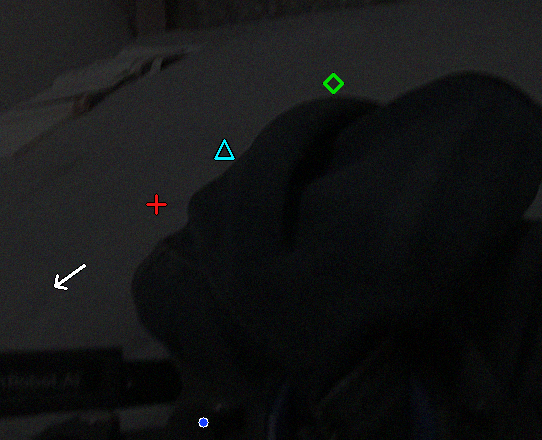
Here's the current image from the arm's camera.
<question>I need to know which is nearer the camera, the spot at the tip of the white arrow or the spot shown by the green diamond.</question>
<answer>the spot at the tip of the white arrow</answer>
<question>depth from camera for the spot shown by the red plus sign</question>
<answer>55.3 cm</answer>
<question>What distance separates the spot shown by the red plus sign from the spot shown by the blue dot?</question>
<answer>47.8 cm</answer>
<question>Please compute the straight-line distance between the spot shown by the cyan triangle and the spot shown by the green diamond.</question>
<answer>23.3 cm</answer>
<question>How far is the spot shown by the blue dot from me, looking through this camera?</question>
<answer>8.9 cm</answer>
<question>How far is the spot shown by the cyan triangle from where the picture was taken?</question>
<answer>65.0 cm</answer>
